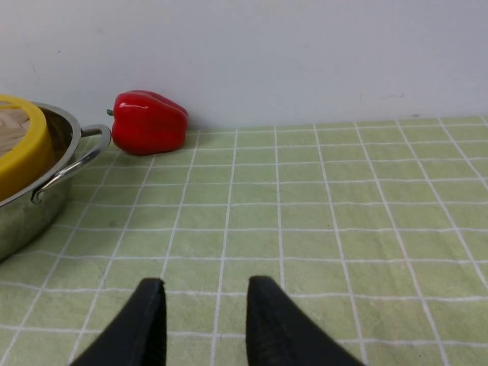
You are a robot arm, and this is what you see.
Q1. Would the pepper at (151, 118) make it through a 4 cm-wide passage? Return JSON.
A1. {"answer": false}

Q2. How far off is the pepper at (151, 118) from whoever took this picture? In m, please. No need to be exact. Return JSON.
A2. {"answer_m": 0.46}

